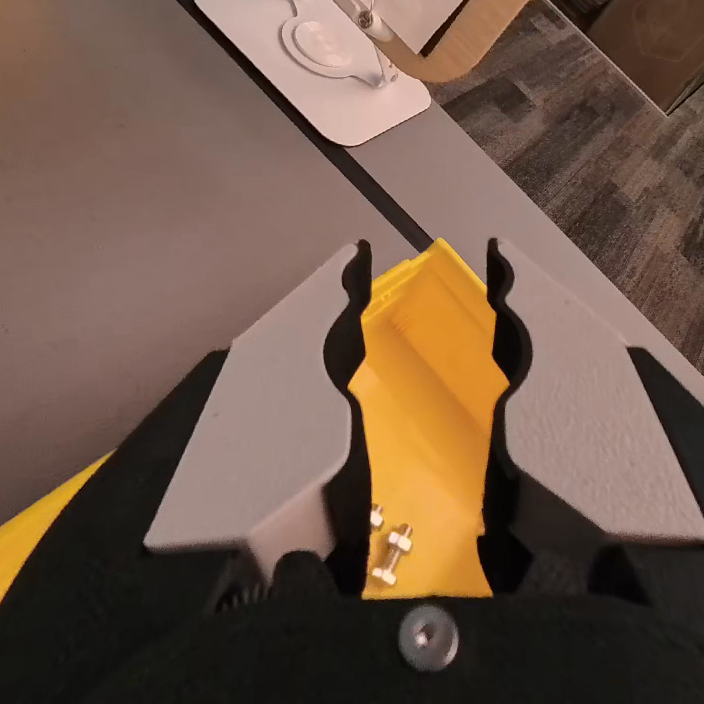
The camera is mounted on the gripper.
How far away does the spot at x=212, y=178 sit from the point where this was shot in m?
The depth is 0.421 meters.
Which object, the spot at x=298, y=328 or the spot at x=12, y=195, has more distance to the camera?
The spot at x=12, y=195 is farther.
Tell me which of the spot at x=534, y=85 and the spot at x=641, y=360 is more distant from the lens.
The spot at x=534, y=85 is more distant.
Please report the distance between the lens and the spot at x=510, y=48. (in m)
Looks like 1.929 meters.
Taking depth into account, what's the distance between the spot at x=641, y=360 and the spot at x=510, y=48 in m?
I'd say 2.362 meters.
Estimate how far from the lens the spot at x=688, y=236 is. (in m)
Looks like 1.830 meters.
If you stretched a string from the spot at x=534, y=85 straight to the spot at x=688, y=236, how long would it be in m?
I get 0.906 meters.
